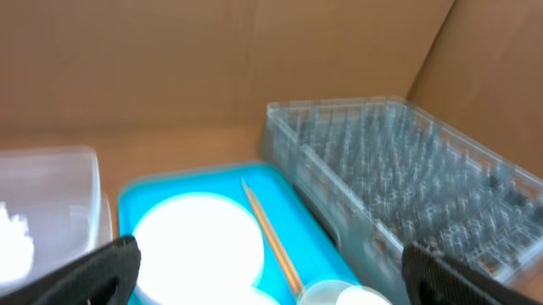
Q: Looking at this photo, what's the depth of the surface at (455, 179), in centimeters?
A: 66.9 centimeters
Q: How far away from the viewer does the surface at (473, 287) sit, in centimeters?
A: 6.4 centimeters
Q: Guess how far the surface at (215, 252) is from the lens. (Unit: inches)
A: 16.3 inches
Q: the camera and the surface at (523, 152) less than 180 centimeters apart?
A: yes
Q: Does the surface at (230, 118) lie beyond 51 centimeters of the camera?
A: yes
